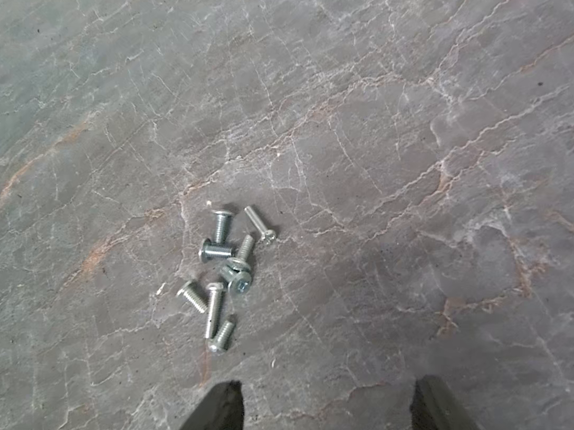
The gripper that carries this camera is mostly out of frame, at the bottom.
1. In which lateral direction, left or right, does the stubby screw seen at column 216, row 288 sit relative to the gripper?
left
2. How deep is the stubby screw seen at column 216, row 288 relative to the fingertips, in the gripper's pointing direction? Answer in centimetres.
around 7.2 centimetres
